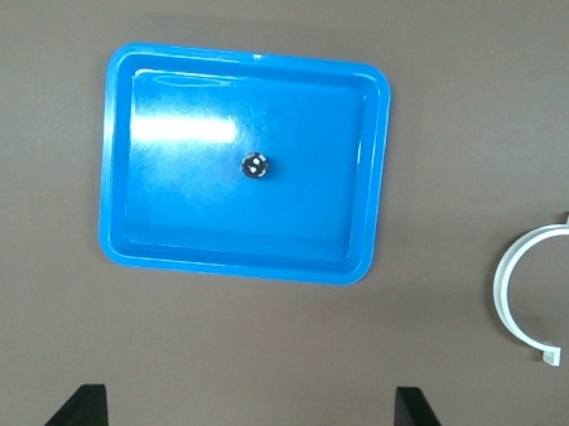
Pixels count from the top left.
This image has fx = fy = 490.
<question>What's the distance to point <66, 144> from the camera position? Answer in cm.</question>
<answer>60.6 cm</answer>
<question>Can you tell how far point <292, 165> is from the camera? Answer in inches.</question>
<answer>24.2 in</answer>
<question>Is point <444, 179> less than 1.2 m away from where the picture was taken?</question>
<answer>yes</answer>
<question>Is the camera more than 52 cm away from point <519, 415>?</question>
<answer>yes</answer>
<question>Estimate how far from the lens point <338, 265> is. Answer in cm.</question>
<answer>61.5 cm</answer>
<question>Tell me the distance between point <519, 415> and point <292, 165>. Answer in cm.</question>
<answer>45.5 cm</answer>
